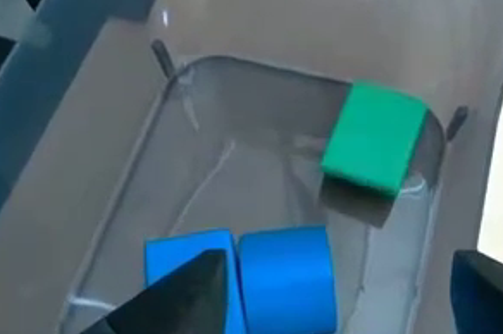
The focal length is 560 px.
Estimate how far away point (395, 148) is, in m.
0.200
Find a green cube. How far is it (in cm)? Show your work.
Position in the image: (371, 148)
Endpoints: (336, 124), (413, 150)
Apparent size = √((413 - 336)² + (150 - 124)²) = 81 px
True size ≈ 2.9 cm
Depth = focal length · true size / apparent size = 560 · 2.9 / 81 = 20.0 cm
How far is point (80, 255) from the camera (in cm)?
21.0
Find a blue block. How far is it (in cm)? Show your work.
Position in the image: (286, 281)
Endpoints: (242, 290), (333, 278)
Apparent size = √((333 - 242)² + (290 - 278)²) = 92 px
True size ≈ 2.9 cm
Depth = focal length · true size / apparent size = 560 · 2.9 / 92 = 17.7 cm
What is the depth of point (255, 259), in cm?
17.9
